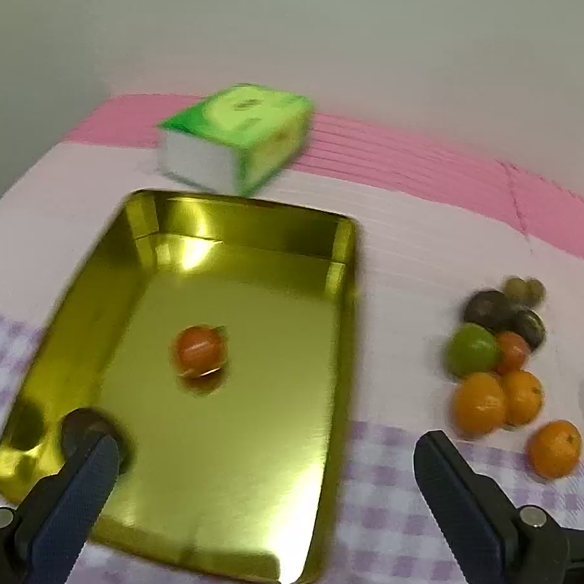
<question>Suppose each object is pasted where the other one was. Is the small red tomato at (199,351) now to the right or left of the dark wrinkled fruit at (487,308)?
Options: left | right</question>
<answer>right</answer>
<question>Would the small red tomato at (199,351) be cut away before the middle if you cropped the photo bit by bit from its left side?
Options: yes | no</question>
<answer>yes</answer>
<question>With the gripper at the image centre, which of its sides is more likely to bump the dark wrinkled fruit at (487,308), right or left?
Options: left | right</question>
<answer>right</answer>
